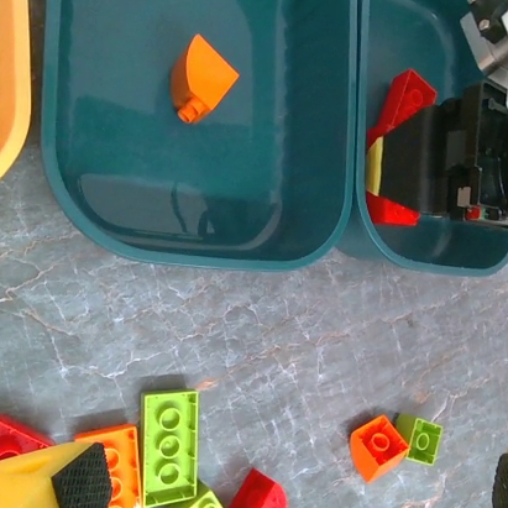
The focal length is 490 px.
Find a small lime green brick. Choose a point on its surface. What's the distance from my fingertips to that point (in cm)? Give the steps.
Where the fingertips would meet: pixel (301, 466), depth ~ 9.4 cm
Small lime green brick: pixel (420, 434), depth ~ 37.5 cm
Forward = object depth - fingertip depth = 37.5 - 9.4 = 28.1 cm
Right of the fingertips ~ 9.6 cm
Down from the fingertips ~ 8.0 cm
Distance = sqrt(forward**2 + right**2 + down**2) = sqrt(28.1**2 + 9.6**2 + 8.0**2) = 30.8 cm
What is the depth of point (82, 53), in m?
0.27
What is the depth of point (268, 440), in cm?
32.9
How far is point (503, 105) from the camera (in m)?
0.25
